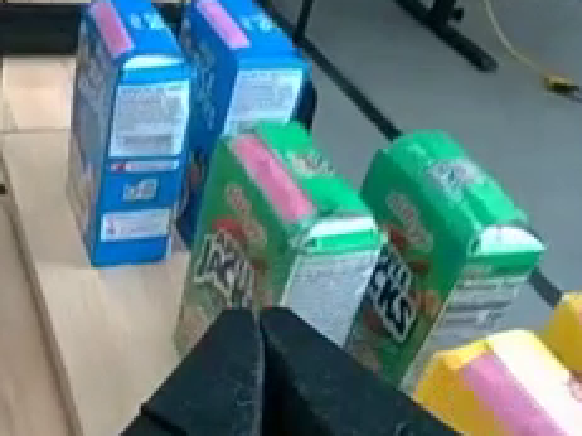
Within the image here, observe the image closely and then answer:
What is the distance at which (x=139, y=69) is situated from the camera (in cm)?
36.4

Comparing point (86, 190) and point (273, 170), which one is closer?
point (273, 170)

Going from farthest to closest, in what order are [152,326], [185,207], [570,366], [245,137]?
[185,207]
[152,326]
[245,137]
[570,366]

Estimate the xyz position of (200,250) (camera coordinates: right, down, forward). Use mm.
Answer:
(-42, 15, 366)

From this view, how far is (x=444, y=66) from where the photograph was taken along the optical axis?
11.239ft

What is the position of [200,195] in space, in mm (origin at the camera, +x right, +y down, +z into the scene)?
(-51, -12, 449)

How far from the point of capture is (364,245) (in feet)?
0.985

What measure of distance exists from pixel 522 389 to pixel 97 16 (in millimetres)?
264

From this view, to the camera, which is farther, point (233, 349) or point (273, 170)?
point (273, 170)

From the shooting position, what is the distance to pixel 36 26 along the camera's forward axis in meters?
0.710

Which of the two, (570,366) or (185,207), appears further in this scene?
(185,207)

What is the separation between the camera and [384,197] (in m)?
0.367

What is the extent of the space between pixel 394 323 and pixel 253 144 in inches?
3.93

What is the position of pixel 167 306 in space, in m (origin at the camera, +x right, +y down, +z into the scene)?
(-0.065, 0.046, 0.424)

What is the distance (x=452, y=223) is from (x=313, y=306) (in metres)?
0.066

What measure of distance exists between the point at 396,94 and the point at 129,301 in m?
2.761

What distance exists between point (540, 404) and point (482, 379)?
0.68 inches

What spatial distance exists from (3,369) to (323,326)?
0.195 m

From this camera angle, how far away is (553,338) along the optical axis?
30.8cm

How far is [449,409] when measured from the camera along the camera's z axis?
262mm

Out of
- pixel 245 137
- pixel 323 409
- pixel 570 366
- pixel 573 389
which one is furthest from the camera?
pixel 245 137

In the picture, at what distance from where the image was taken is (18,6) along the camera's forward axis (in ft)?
2.386

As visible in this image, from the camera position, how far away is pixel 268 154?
1.051 ft
